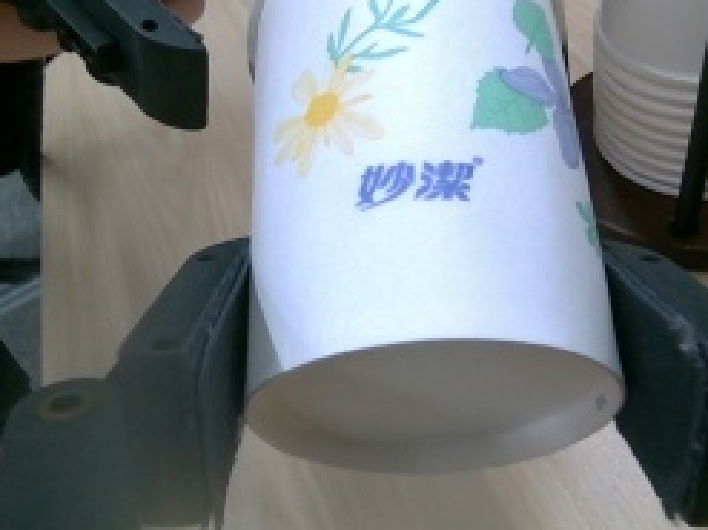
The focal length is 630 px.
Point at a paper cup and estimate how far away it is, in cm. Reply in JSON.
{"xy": [434, 353], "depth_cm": 6.7}
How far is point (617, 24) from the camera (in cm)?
18.0
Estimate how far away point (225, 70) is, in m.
0.361
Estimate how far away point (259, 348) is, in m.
0.076
